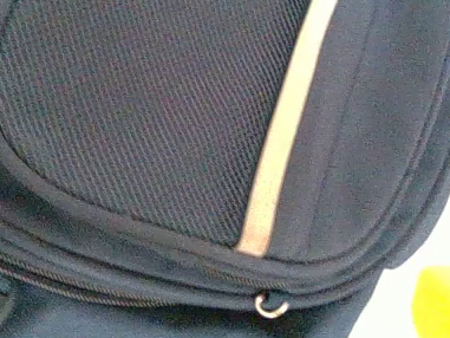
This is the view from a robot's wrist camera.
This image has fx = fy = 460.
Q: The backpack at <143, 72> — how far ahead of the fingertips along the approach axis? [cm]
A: 6.9 centimeters.
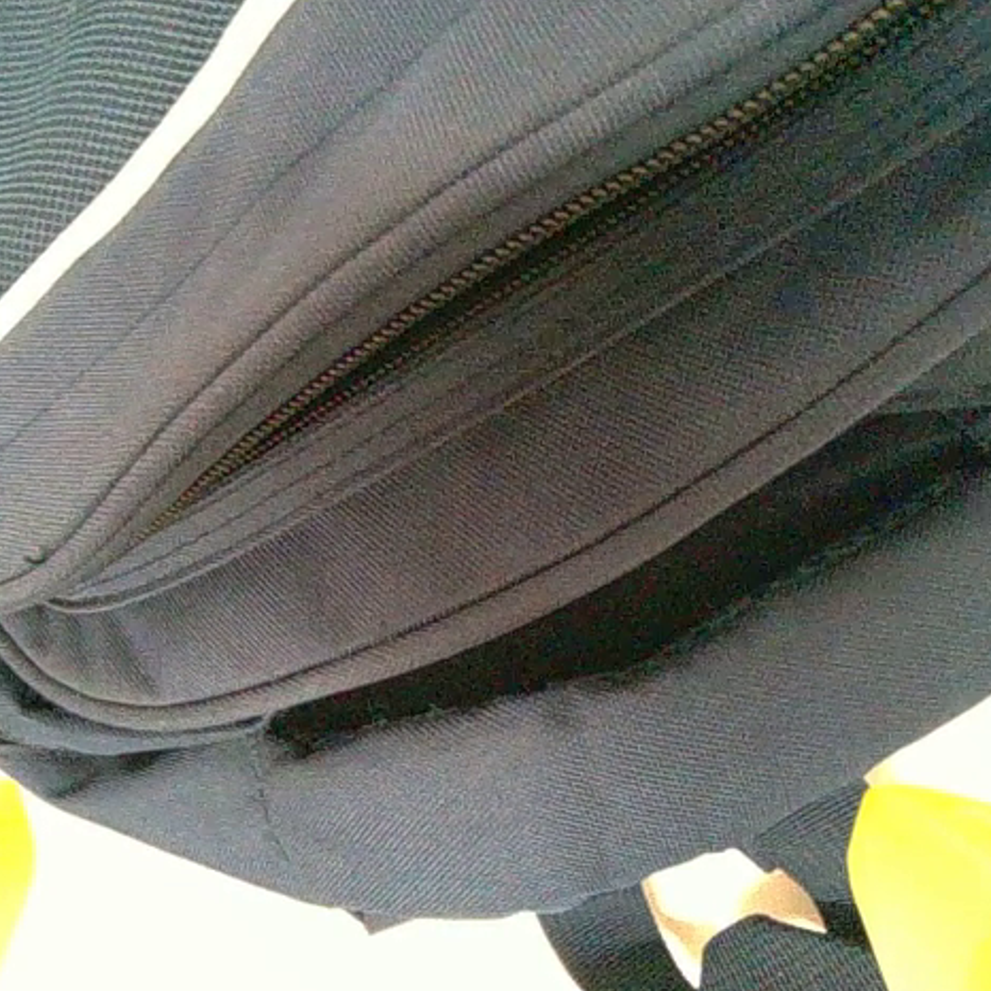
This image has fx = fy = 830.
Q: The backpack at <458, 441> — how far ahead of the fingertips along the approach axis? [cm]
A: 4.7 centimeters.
